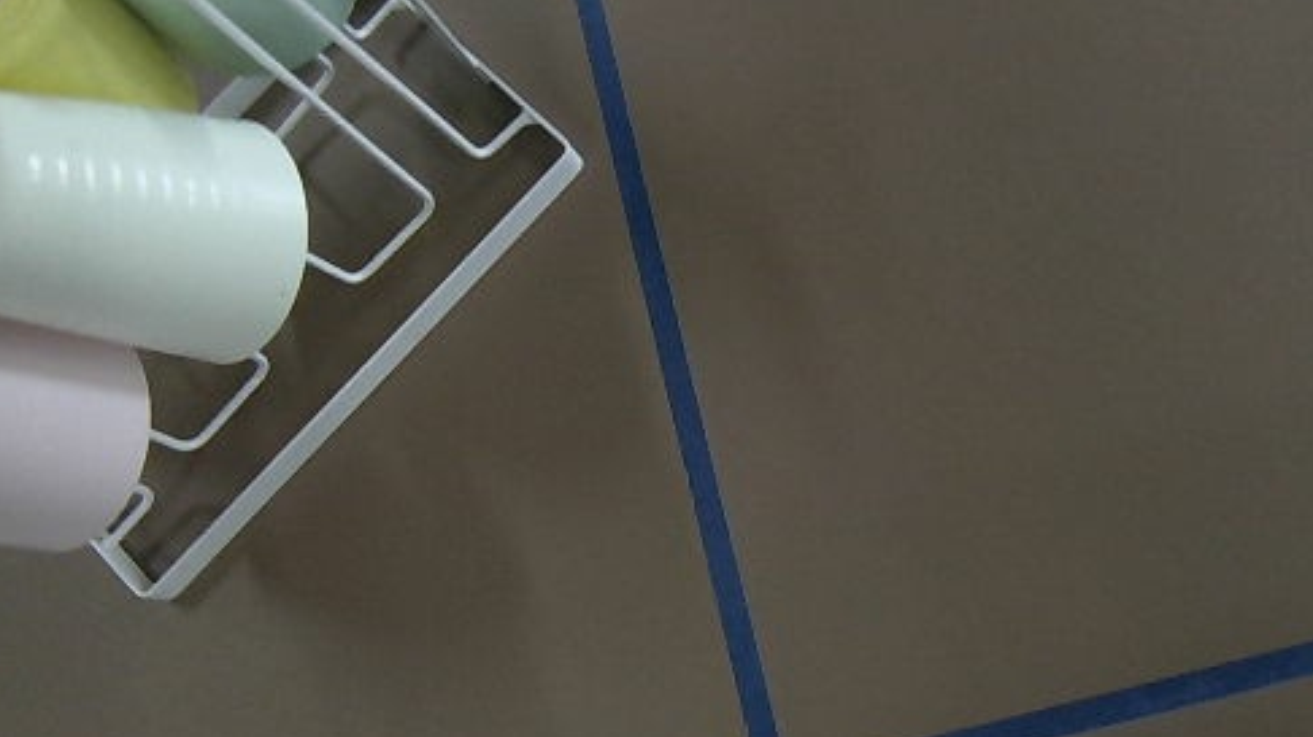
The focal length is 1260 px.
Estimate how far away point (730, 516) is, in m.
0.43
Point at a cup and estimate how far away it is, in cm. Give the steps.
Position in the image: (141, 228)
Edge pixels: (99, 336), (128, 108)
Apparent size = √((128 − 99)² + (336 − 108)²) = 230 px
True size ≈ 6.3 cm
Distance from the camera = focal length × true size ÷ apparent size = 1260 × 6.3 ÷ 230 = 34.5 cm
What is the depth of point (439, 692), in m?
0.43
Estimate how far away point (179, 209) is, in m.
0.35
